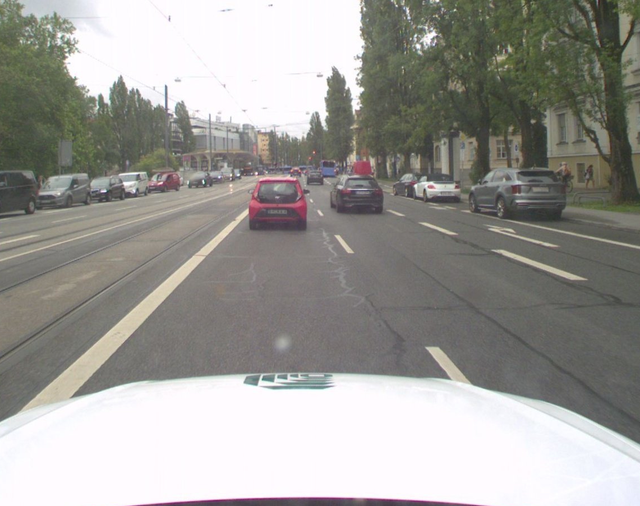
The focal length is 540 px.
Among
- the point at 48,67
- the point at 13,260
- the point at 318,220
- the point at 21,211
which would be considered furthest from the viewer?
the point at 48,67

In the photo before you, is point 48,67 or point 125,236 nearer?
point 125,236

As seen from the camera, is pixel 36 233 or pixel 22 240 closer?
pixel 22 240

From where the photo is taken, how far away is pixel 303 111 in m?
77.5

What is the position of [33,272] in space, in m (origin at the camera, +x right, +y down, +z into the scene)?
(-4.61, 0.29, 8.54)

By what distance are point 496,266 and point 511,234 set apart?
5064 mm

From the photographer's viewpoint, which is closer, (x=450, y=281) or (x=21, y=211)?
(x=450, y=281)

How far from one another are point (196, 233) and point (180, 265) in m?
5.44

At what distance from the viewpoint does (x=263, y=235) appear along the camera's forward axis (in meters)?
13.7

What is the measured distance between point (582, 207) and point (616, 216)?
13.7ft

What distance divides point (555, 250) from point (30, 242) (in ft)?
37.7

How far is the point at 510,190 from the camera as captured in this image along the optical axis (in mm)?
18031

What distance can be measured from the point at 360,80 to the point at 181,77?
28012 millimetres

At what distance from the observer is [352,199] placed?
65.4 feet

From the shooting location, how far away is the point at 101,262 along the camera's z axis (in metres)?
9.42

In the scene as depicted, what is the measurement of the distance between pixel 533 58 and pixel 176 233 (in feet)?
55.2

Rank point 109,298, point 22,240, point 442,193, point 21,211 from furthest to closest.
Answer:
point 442,193 > point 21,211 > point 22,240 > point 109,298

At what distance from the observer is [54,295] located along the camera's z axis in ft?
22.3

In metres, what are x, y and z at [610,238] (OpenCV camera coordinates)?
(6.56, -0.42, 13.03)

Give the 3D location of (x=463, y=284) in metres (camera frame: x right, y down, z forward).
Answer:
(1.88, 0.36, 7.60)

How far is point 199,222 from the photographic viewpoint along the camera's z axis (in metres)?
16.7

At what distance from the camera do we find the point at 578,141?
36064 millimetres

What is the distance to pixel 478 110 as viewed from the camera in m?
36.9
